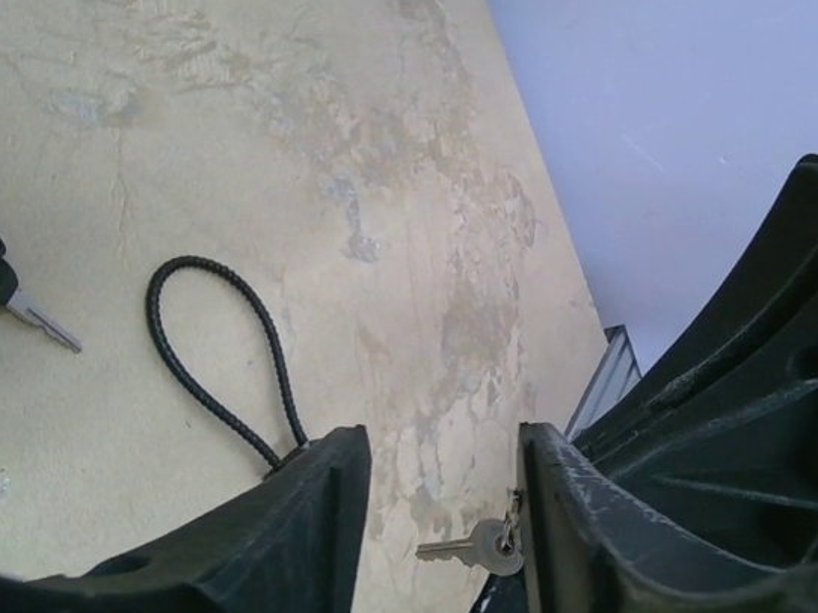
Is the key at <485, 548> at a distance of less than 2 cm from the tips of the gripper fingers? Yes or no?
=> No
